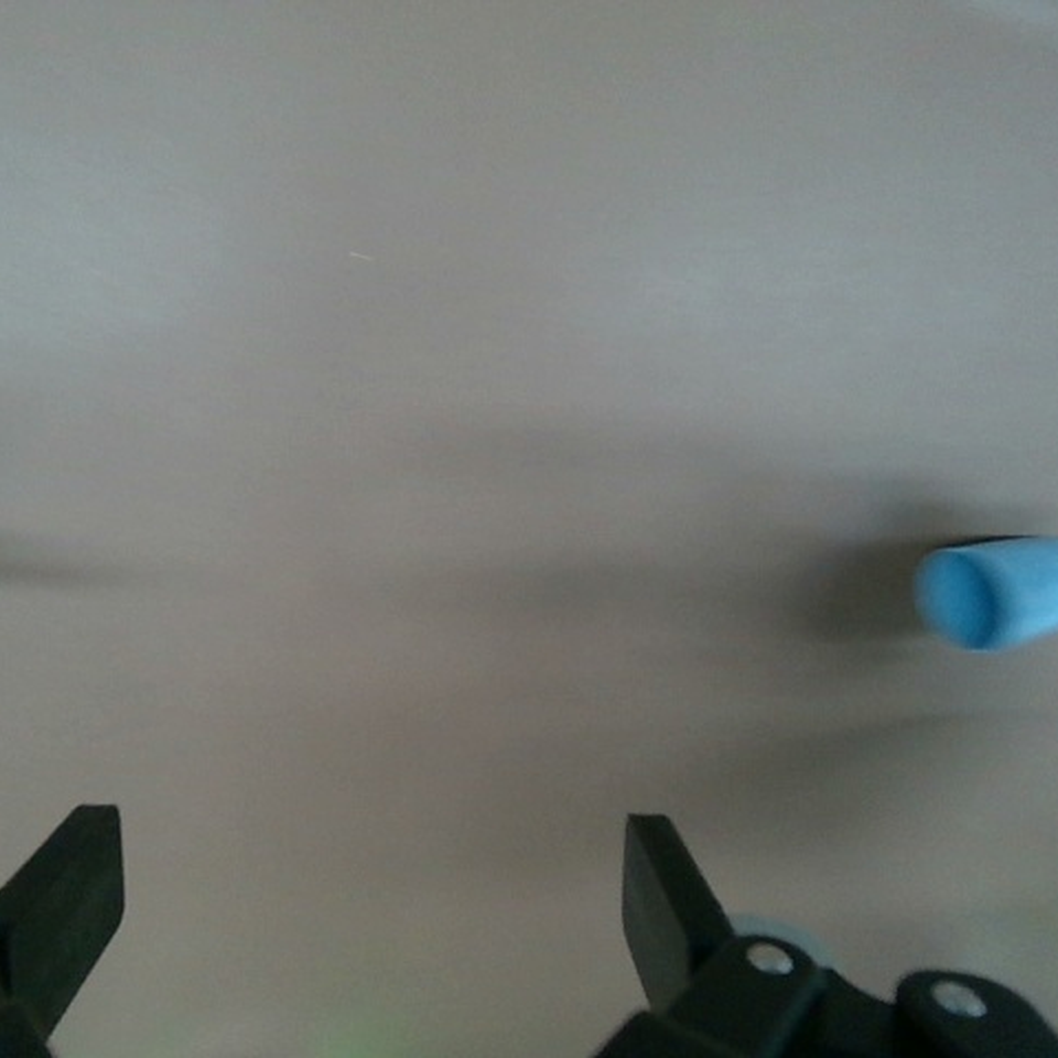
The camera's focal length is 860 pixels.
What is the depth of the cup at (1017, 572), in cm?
62.5
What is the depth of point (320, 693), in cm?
60.2
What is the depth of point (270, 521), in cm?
57.1
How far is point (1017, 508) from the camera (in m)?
0.653
